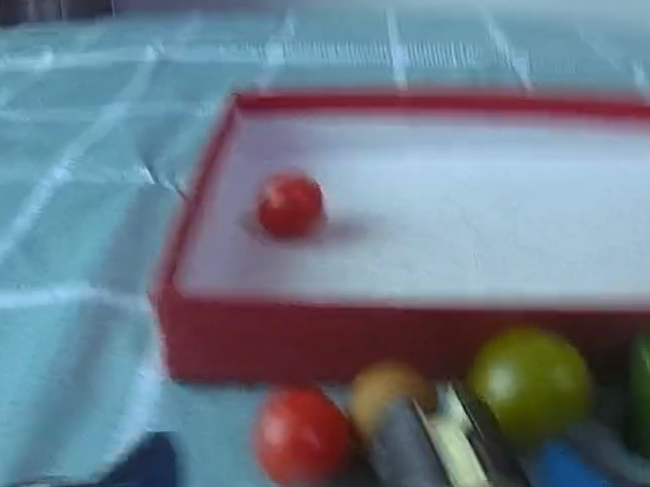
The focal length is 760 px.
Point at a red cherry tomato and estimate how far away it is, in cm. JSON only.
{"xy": [299, 432], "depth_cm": 19.3}
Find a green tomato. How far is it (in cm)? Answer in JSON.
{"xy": [530, 377], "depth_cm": 20.1}
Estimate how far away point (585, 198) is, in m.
0.352
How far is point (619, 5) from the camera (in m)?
1.135
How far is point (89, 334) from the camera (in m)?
0.255
